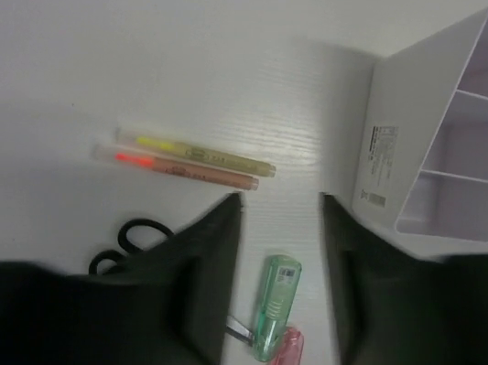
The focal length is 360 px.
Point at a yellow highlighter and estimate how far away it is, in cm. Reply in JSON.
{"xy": [186, 151], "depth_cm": 26.9}
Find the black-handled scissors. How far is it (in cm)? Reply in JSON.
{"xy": [111, 254], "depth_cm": 25.7}
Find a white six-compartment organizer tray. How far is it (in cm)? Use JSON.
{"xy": [472, 152], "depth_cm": 31.2}
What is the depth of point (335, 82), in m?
0.312
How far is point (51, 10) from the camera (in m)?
0.245
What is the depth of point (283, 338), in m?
0.301
